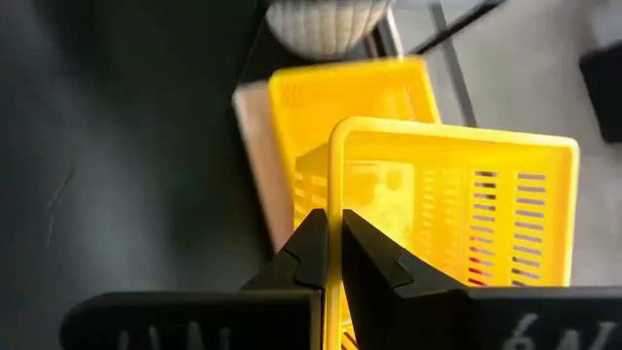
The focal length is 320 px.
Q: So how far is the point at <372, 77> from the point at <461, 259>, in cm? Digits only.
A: 17.3
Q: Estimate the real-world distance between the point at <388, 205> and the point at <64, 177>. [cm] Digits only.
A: 27.3
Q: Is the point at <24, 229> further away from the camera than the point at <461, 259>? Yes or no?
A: Yes.
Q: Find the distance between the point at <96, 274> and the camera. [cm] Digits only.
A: 27.5
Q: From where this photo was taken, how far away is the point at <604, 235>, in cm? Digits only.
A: 166.9
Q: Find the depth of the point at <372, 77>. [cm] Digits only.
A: 29.0
